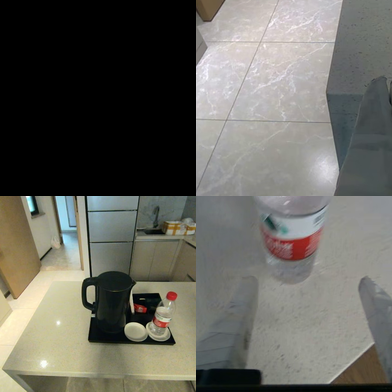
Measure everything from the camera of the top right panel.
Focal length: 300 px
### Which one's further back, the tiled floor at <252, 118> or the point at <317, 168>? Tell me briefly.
The tiled floor at <252, 118> is the more distant one.

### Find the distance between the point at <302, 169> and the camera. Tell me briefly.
Estimated at 126 cm.

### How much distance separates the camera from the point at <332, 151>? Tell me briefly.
Roughly 128 cm from the viewpoint.

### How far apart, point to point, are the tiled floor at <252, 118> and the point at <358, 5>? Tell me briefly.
Around 107 cm.

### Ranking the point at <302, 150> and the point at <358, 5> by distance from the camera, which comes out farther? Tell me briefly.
The point at <302, 150> is further.

